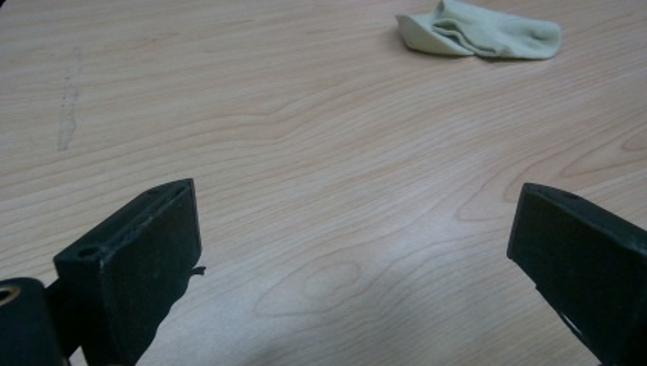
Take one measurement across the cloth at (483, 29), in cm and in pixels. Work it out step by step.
Physical size ≈ 12.9 cm
Edges: (398, 25), (560, 33)
Size in pixels = √((560 - 398)² + (33 - 25)²) = 162 px
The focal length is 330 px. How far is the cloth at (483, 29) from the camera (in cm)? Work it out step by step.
Depth = focal length × physical size / size in pixels = 330 × 12.9 / 162 = 26.3 cm
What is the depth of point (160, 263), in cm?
7.3
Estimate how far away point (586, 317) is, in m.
0.069
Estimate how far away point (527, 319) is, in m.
0.119
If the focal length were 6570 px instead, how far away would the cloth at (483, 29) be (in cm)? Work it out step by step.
Depth = focal length × physical size / size in pixels = 6570 × 12.9 / 162 = 523.2 cm
